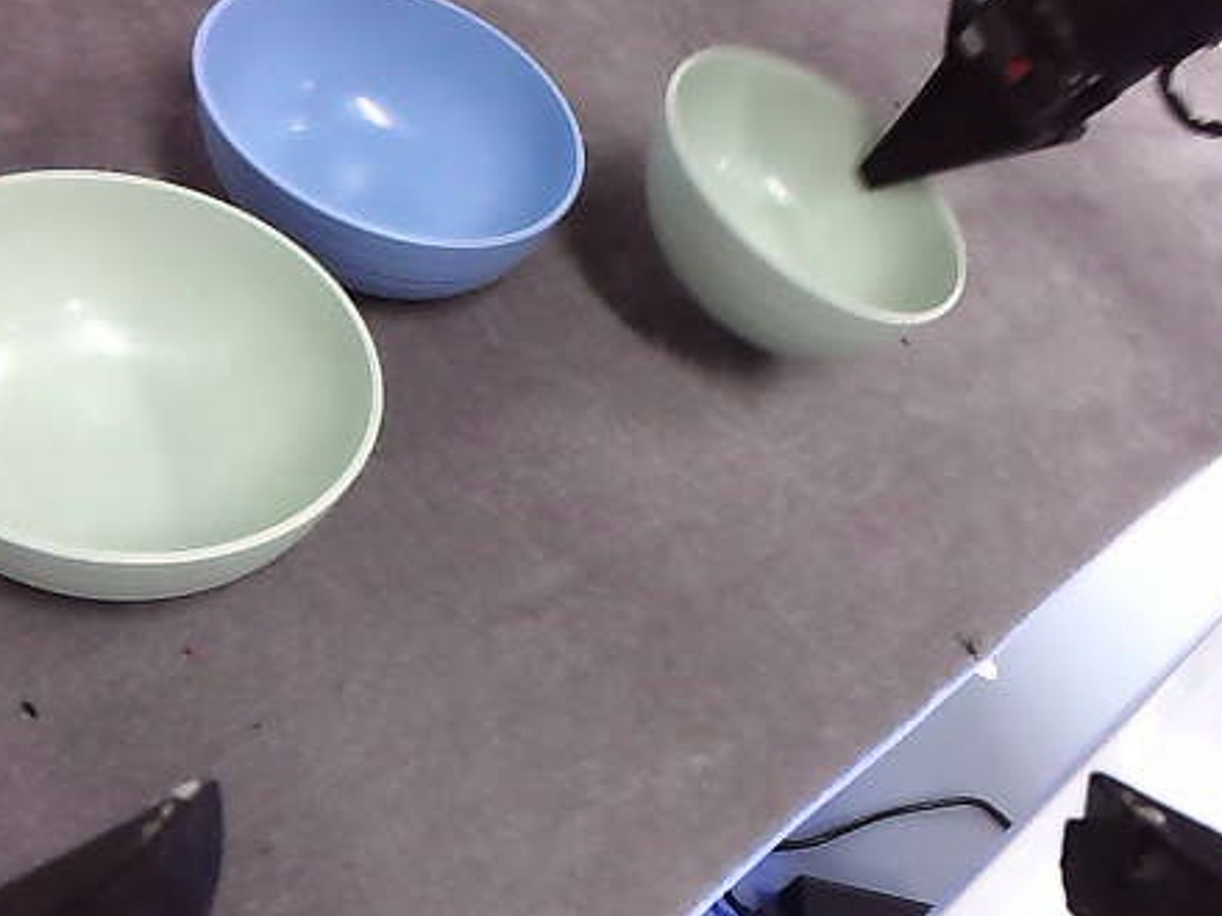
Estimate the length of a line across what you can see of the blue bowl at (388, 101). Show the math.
Real size ≈ 13.7 cm
Edge pixels: (217, 3), (537, 244)
Size in pixels = √((537 − 217)² + (244 − 3)²) = 401 px
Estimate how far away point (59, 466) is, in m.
0.37
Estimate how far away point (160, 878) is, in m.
0.11
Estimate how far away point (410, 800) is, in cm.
36.2
